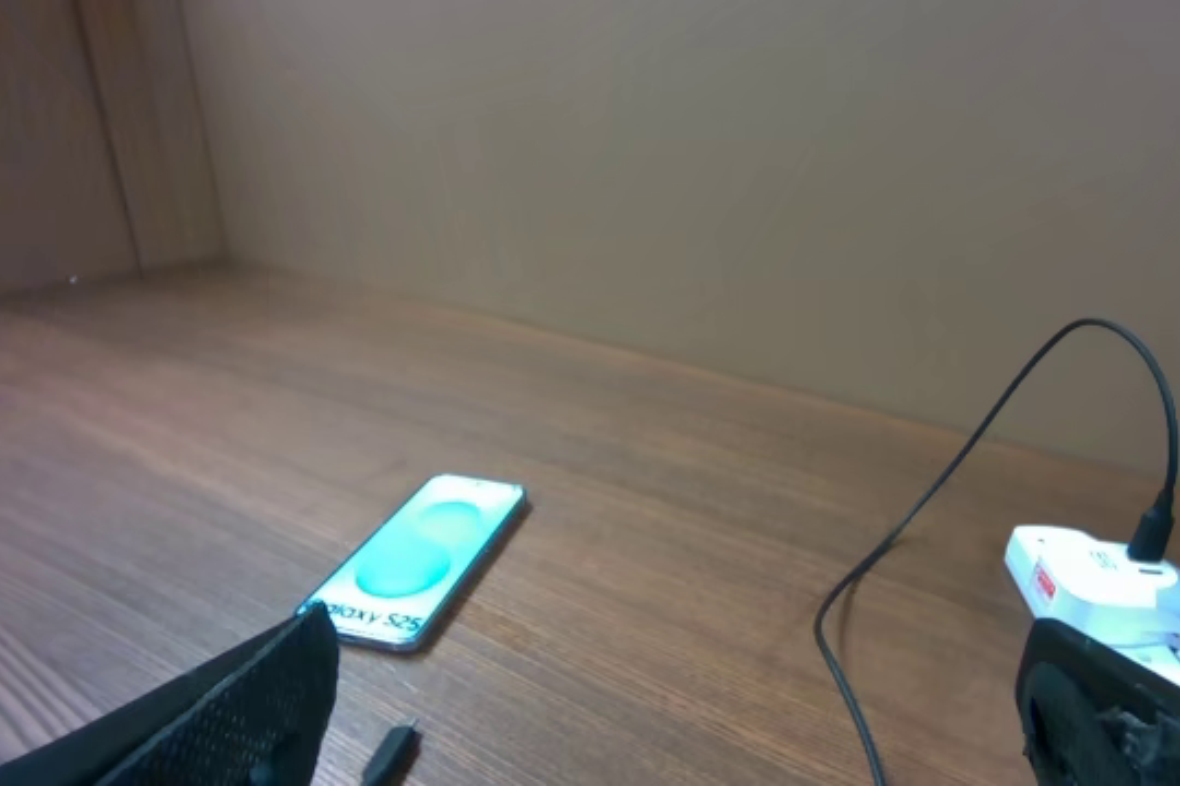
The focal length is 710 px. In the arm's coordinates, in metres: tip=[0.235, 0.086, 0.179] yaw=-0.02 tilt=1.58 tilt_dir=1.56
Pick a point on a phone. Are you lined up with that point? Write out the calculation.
Phone: pixel (387, 592)
Going straight down, the gripper lands: below the picture
Gap right in the picture ≈ -0.140 m
Gap up in the picture ≈ 0.218 m
Picture right, in the arm's axes = (cos(yaw), sin(yaw)) = (cos(-0.02), sin(-0.02)) = (1.000, -0.020)
Picture up, in the arm's axes = (-sin(yaw), cos(yaw)) = (0.020, 1.000)
Move = gap right × picture right + gap up × picture up = -0.140 × (1.000, -0.020) + 0.218 × (0.020, 1.000) = (-0.136, 0.221) m
New position = tip + move = (0.235, 0.086) + (-0.136, 0.221) = (0.099, 0.307) m
Length of the move = √((-0.136)² + 0.221²) = 0.259 m
Lined up (within 0.02 m)? 0.259 ≥ 0.02, so no
